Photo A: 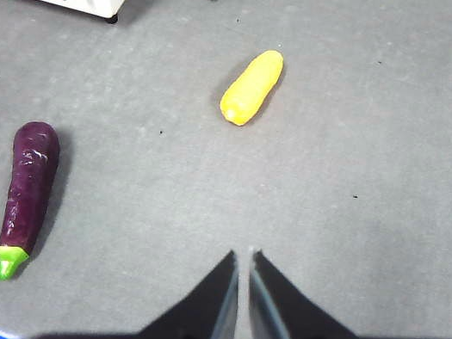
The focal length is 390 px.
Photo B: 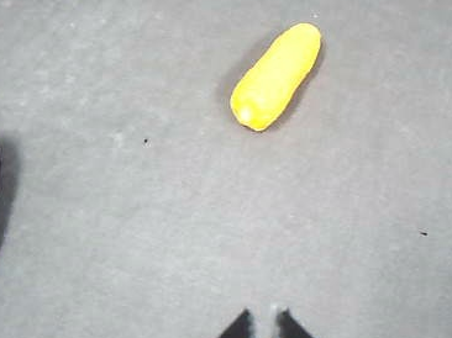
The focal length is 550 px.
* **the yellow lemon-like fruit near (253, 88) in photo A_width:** 1.7 inches
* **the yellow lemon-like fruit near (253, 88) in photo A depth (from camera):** 18.8 inches
